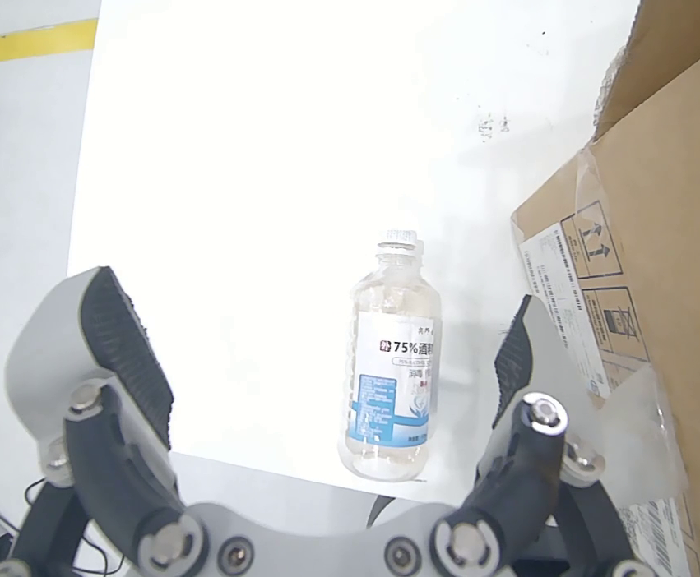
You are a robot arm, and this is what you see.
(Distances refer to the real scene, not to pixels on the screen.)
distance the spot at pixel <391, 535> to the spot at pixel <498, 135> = 332 mm
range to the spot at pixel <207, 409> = 359 mm
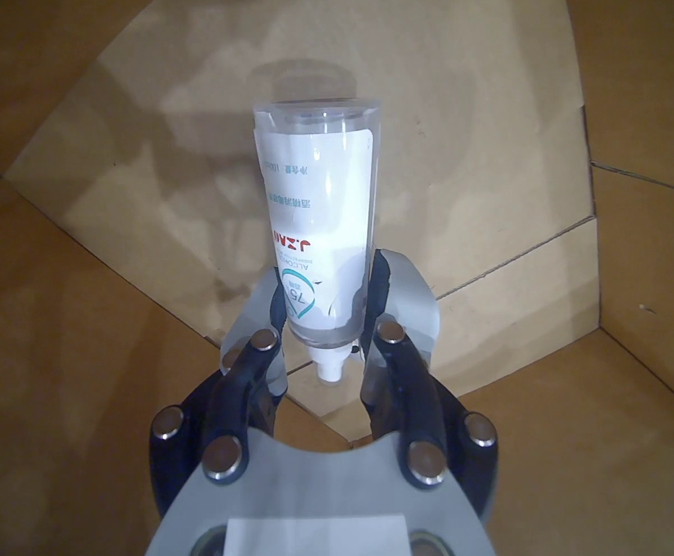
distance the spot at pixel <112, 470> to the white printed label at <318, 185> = 122 mm
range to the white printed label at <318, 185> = 81 mm
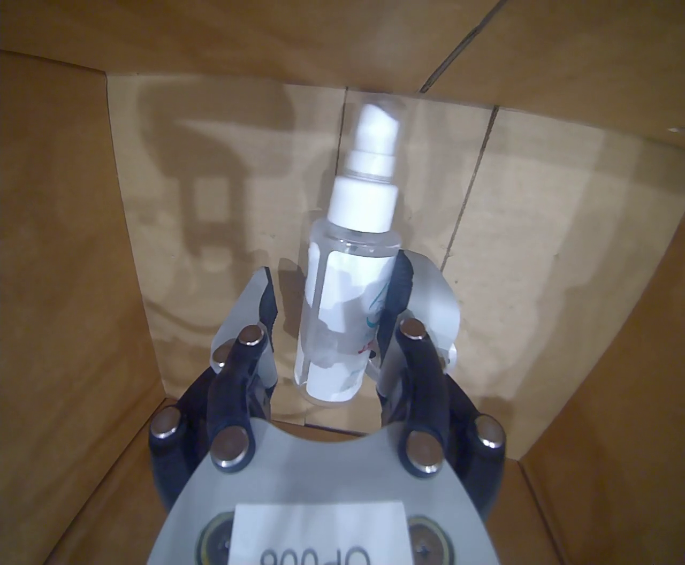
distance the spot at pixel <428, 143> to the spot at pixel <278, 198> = 74 mm
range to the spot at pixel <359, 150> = 94 mm
